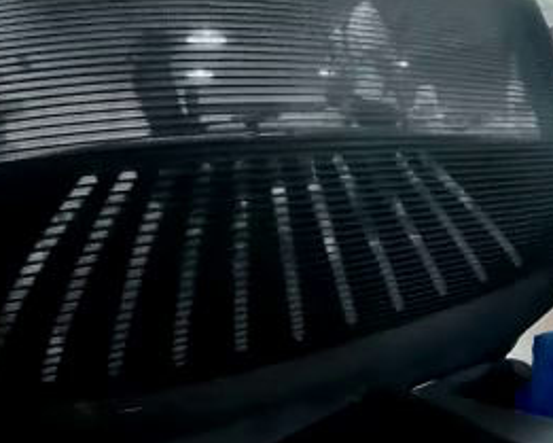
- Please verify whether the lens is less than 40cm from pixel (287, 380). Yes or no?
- Yes.
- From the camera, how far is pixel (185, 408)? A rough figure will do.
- It's about 17cm away.
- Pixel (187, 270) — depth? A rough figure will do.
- Around 16cm.
